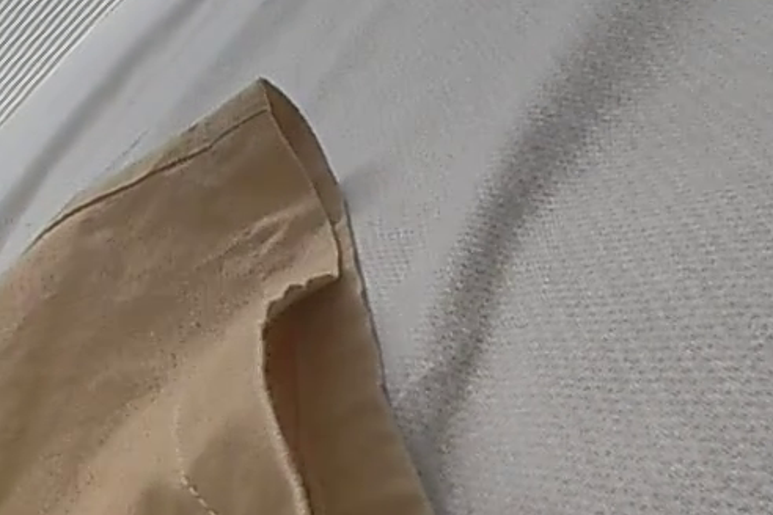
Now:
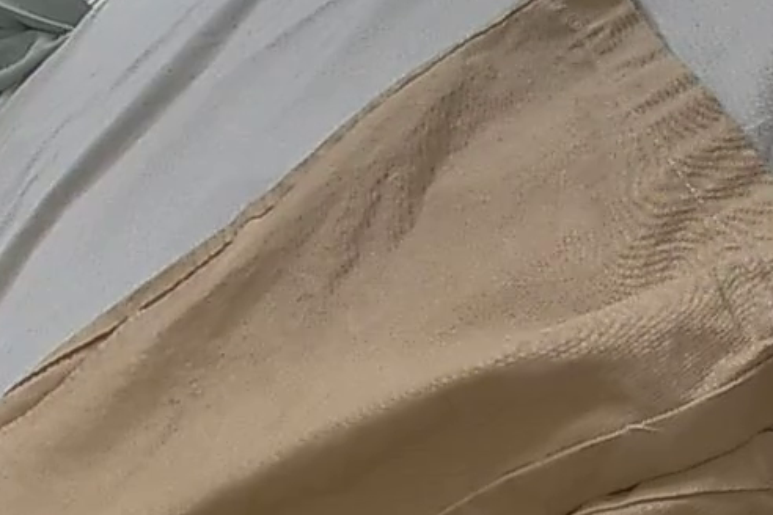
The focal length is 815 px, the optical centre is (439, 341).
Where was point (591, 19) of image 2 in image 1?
[270, 211]
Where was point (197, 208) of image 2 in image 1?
out of view
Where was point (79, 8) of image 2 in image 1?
out of view
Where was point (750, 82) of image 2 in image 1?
[428, 297]
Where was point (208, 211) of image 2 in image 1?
out of view
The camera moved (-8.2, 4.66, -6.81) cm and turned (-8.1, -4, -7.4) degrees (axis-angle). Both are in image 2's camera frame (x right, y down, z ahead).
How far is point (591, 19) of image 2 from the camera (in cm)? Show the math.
Match in image 1: (270, 211)
Lens distortion: too large to triangulate
Depth by eye ≈ 29.1 cm
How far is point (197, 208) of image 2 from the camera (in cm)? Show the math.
Match in image 1: out of view, so can't triangulate
Depth by eye ≈ 44.6 cm
